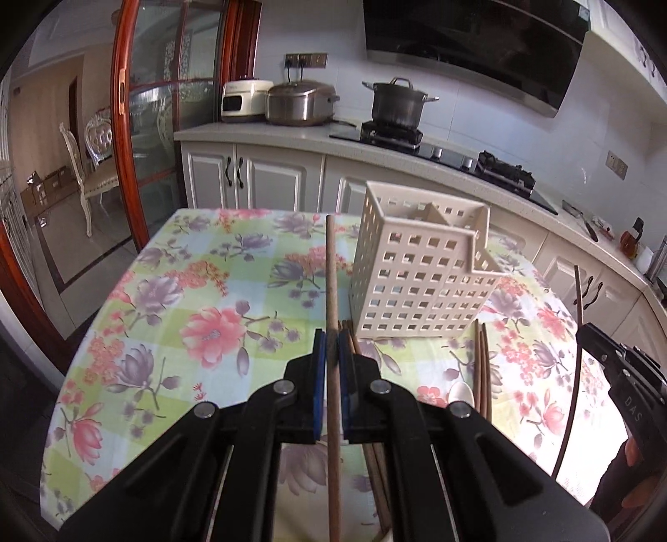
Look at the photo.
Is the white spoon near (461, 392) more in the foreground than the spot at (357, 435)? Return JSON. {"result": false}
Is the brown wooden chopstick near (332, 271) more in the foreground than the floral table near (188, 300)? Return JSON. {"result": true}
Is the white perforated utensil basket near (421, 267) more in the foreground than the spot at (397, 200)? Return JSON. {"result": true}
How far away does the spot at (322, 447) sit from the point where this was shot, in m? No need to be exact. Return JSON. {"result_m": 0.18}
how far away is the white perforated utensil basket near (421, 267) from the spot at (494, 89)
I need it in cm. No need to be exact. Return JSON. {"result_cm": 113}
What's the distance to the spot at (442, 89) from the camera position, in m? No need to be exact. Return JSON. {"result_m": 0.89}
